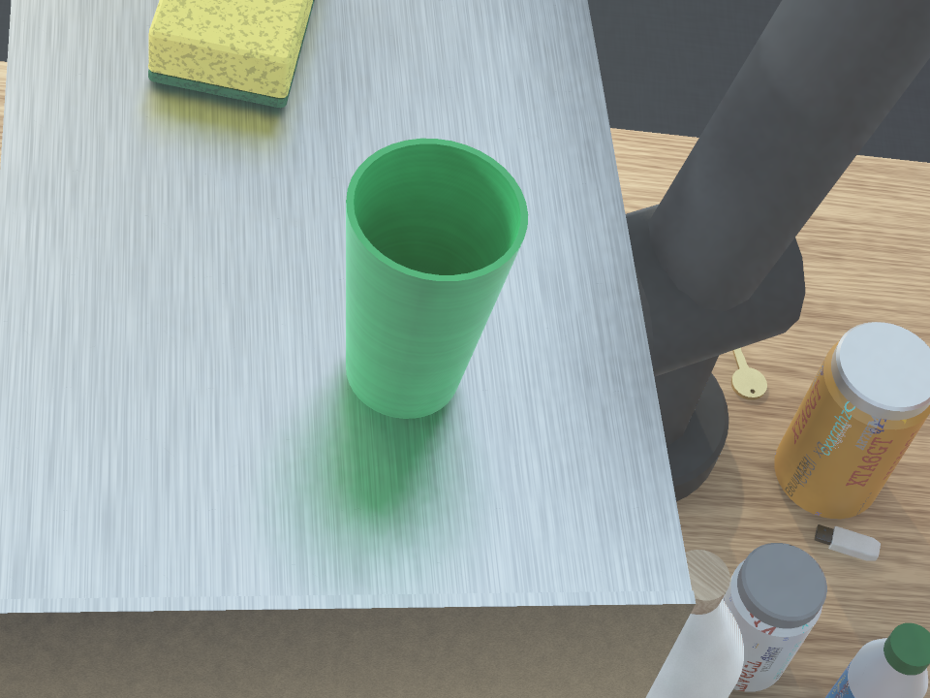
- farther one between the plug near (x=849, y=542) and the cup near (x=432, y=233): The plug
- farther target (the spot at pixel (x=820, y=505), the spot at pixel (x=214, y=222)): The spot at pixel (x=820, y=505)
- 3D distance between the key near (x=747, y=379) and the cup near (x=432, y=233): 68 cm
- straight-line distance the plug near (x=849, y=542) to the jar near (x=855, y=421): 12 cm
- the spot at pixel (x=813, y=439) observed depth: 133 cm
- the jar near (x=855, y=421) distance to camera: 128 cm
- the spot at pixel (x=813, y=439) / the spot at pixel (x=918, y=414) distance: 8 cm
- larger camera distance the spot at pixel (x=359, y=280) or the spot at pixel (x=738, y=362): The spot at pixel (x=738, y=362)
